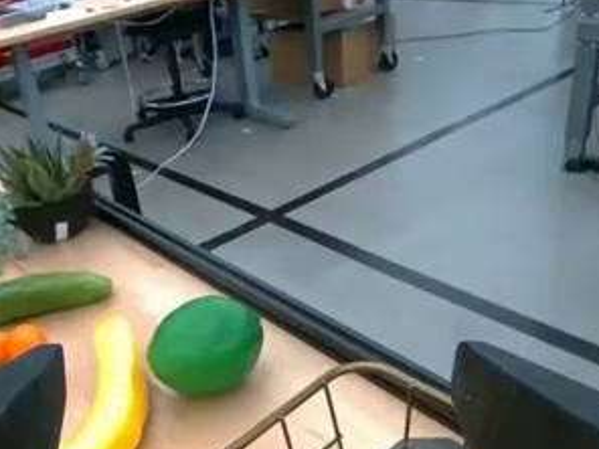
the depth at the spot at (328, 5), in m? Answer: 3.644 metres
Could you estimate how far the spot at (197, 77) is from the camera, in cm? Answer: 369.0 centimetres
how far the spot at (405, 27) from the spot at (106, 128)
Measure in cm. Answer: 238.7 centimetres
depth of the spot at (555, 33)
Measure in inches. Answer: 170.0 inches
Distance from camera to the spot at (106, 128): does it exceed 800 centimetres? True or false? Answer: false
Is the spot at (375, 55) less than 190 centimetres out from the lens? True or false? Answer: false
